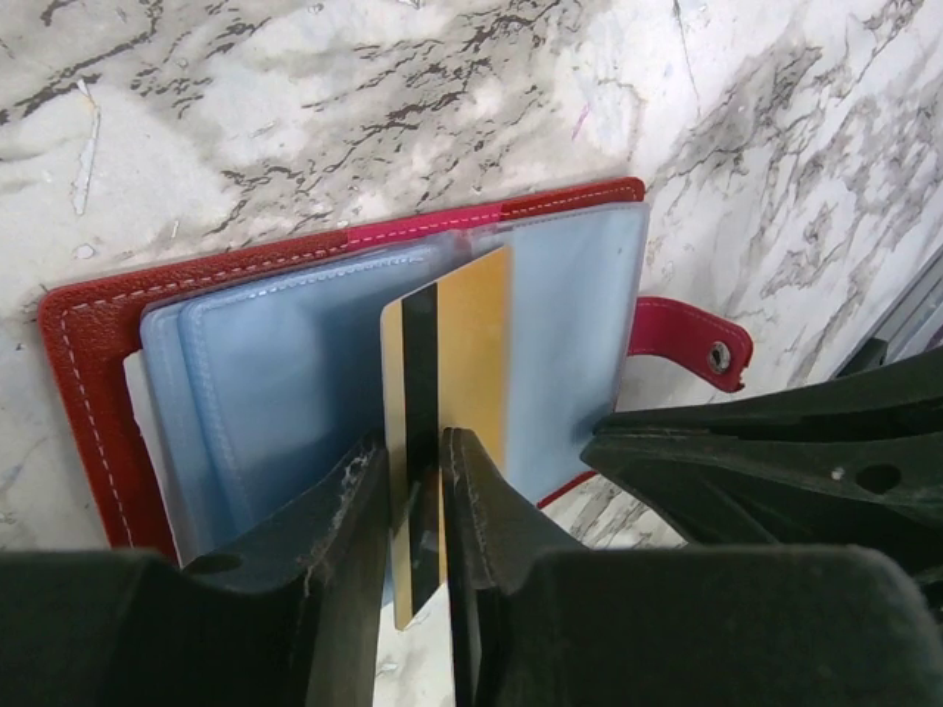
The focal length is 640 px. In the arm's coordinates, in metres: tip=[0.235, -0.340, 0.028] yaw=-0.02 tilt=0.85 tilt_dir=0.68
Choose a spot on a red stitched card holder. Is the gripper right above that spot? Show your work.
Red stitched card holder: at (92, 310)
Where the gripper would land: (420, 441)
Gap right in the picture ≈ -0.060 m
Gap up in the picture ≈ 0.041 m
Picture right, in the arm's axes = (cos(yaw), sin(yaw)) = (cos(-0.02), sin(-0.02)) = (1.000, -0.020)
Picture up, in the arm's axes = (-sin(yaw), cos(yaw)) = (0.020, 1.000)
Move = gap right × picture right + gap up × picture up = -0.060 × (1.000, -0.020) + 0.041 × (0.020, 1.000) = (-0.059, 0.042) m
Target = tip + move = (0.235, -0.340) + (-0.059, 0.042) = (0.176, -0.298) m
Length of the move = √((-0.059)² + 0.042²) = 0.072 m
Lined up (within 0.02 m)? 0.072 ≥ 0.02, so no
